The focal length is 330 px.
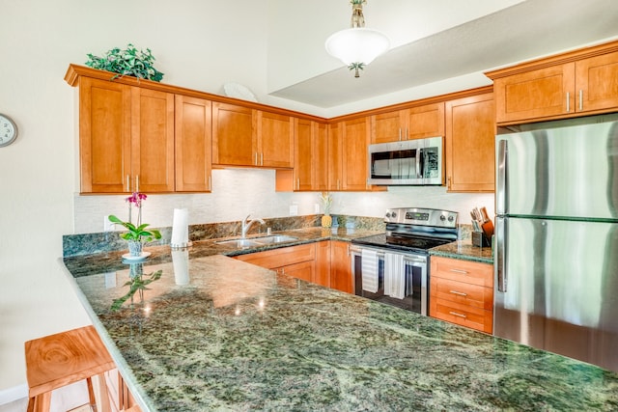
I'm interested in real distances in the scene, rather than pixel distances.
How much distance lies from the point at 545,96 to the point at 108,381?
332cm

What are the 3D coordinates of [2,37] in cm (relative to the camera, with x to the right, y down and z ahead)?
(-205, -113, 222)

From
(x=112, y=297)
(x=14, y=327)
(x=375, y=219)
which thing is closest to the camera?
(x=112, y=297)

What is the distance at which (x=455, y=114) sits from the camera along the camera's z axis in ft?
9.39

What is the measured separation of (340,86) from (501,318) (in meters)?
2.48

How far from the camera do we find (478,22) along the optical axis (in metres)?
2.10

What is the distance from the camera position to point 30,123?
7.59 ft

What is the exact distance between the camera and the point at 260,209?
143 inches

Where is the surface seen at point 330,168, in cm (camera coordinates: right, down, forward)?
(25, -44, 387)

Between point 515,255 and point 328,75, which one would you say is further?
point 328,75

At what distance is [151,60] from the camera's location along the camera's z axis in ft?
8.54

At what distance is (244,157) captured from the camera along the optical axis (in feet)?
10.2

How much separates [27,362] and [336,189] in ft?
9.73

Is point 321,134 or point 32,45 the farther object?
point 321,134

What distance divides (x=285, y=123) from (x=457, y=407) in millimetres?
3086

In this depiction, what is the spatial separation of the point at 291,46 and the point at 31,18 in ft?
6.74

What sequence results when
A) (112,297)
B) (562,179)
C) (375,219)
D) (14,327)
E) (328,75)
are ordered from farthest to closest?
(375,219) → (328,75) → (14,327) → (562,179) → (112,297)

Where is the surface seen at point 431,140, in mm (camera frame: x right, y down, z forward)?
(1091, -586, 2969)

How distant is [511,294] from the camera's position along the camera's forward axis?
2.14 metres

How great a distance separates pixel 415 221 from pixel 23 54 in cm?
346

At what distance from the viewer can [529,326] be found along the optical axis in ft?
6.82

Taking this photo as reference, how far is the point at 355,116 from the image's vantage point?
3592mm

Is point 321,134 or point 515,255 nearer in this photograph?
point 515,255
